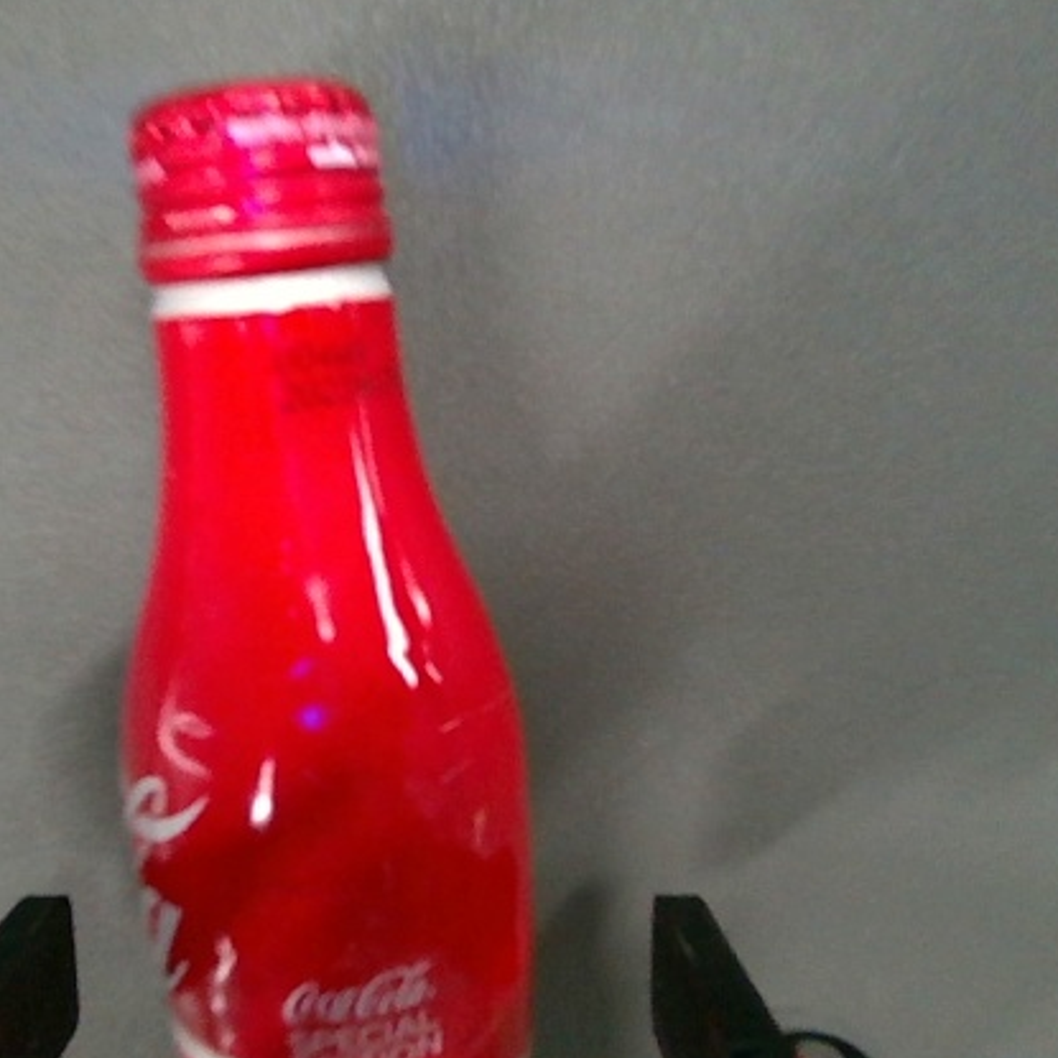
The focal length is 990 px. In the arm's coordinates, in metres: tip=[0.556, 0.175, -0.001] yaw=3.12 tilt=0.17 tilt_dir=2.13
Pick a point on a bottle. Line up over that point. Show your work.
Bottle: pixel (317, 732)
Spot straight below the gripper: (352, 914)
Offset right in the image: about -0.003 m
Offset up in the image: about 0.049 m
Image right, in the arm's axes = (cos(yaw), sin(yaw)) = (cos(3.12), sin(3.12)) = (-1.000, 0.022)
Image up, in the arm's axes = (-sin(yaw), cos(yaw)) = (-0.022, -1.000)
Move = offset right * image right + offset up * image up = -0.003 * (-1.000, 0.022) + 0.049 * (-0.022, -1.000) = (0.002, -0.049) m
Target = tip + move = (0.556, 0.175) + (0.002, -0.049) = (0.558, 0.126) m
Length of the move = sqrt(0.002^2 + (-0.049)^2) = 0.049 m
Lined up already (within 0.02 m)? 0.049 >= 0.02, so no
